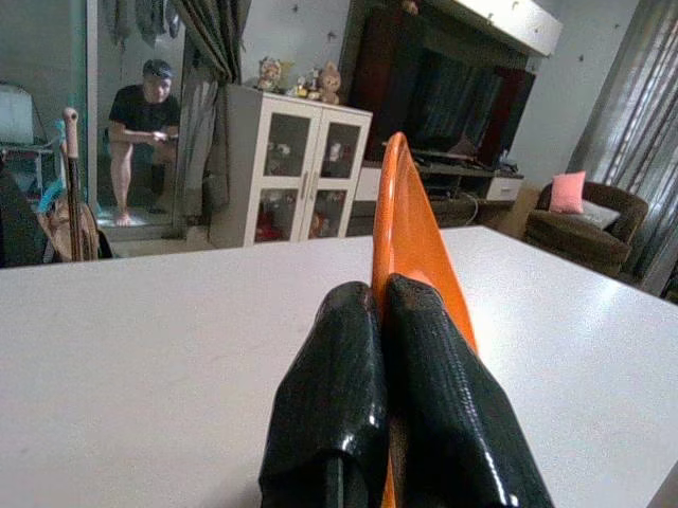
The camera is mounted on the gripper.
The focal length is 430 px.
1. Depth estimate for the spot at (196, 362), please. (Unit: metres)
about 0.361 metres
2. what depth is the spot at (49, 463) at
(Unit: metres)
about 0.249 metres
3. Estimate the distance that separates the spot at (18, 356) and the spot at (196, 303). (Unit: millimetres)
about 156 millimetres
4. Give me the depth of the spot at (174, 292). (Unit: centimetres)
about 45.7 centimetres
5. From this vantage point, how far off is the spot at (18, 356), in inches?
about 12.7 inches
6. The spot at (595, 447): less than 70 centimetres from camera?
yes
